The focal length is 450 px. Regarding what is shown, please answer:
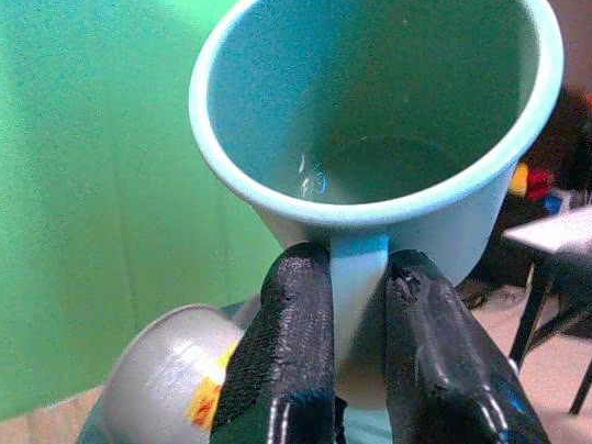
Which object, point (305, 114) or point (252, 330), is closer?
point (252, 330)

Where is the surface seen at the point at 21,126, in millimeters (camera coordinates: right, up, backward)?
(-173, 60, -290)

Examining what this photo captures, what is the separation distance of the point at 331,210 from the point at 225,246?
1.093ft

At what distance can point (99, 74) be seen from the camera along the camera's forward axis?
0.31 meters

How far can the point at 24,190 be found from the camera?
0.30 metres

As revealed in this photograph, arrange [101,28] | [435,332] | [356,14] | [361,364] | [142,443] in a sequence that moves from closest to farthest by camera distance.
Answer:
[435,332] < [361,364] < [356,14] < [142,443] < [101,28]

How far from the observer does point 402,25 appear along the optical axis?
0.398ft

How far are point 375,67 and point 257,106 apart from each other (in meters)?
0.04

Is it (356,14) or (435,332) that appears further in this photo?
(356,14)

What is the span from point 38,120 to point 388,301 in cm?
29.4

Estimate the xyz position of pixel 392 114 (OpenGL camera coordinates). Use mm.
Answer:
(33, 37, -152)

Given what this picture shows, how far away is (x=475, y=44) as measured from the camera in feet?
0.36

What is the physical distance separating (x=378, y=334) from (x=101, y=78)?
0.974 ft

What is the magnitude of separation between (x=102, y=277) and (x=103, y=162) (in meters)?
0.09

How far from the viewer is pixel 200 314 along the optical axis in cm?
25.8

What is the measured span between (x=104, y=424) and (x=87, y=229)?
0.495 ft

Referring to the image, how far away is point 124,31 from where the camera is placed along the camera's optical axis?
312mm

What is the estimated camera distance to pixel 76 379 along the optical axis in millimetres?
351

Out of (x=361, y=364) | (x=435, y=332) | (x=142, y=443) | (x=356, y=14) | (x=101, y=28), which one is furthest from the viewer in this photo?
(x=101, y=28)

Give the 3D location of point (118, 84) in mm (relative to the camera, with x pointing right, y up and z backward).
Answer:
(-124, 96, -318)

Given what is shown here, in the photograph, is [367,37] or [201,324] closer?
[367,37]

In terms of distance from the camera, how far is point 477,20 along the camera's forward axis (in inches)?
4.07

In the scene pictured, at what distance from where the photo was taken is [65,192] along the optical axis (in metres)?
0.31
